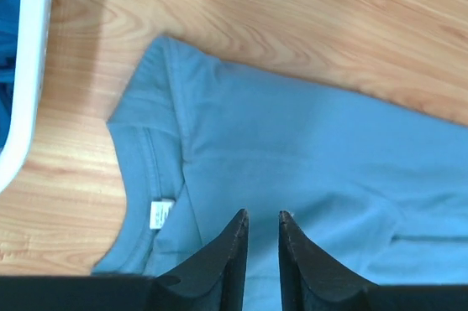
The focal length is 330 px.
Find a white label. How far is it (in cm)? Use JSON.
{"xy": [161, 207], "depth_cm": 28.2}
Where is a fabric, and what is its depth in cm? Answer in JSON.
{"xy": [413, 197], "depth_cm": 35.0}
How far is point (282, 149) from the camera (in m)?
0.289
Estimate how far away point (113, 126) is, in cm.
25.3
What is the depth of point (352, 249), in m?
0.351
